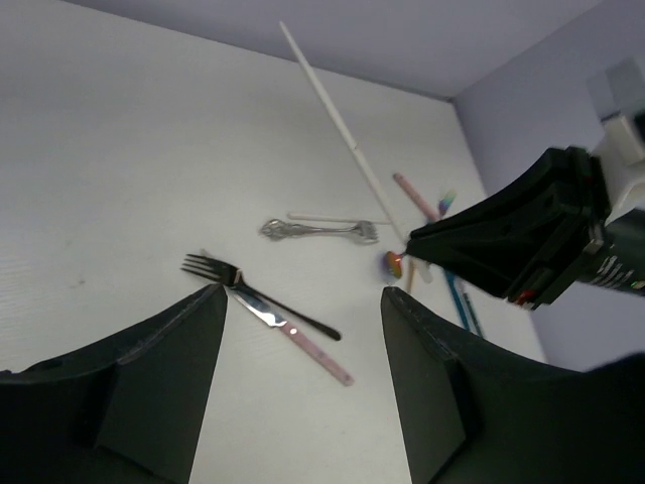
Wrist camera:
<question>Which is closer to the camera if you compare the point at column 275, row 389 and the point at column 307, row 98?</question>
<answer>point at column 275, row 389</answer>
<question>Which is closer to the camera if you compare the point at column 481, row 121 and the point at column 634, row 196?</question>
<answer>point at column 634, row 196</answer>
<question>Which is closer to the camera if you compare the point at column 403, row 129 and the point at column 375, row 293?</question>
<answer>point at column 375, row 293</answer>
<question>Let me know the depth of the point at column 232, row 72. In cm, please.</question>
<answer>49.8</answer>
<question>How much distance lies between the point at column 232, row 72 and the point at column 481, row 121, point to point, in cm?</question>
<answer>63.8</answer>
